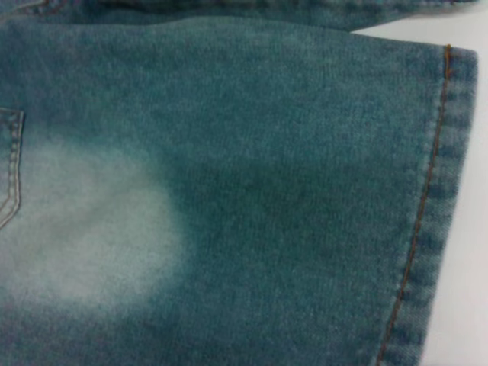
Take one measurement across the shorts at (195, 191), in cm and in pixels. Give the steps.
Actual span ~ 22.9 cm
Edges: (22, 191), (422, 191)
Span in pixels = 422 - 22 = 400 px
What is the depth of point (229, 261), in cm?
23.4
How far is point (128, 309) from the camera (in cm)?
24.3
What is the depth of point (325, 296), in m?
0.216
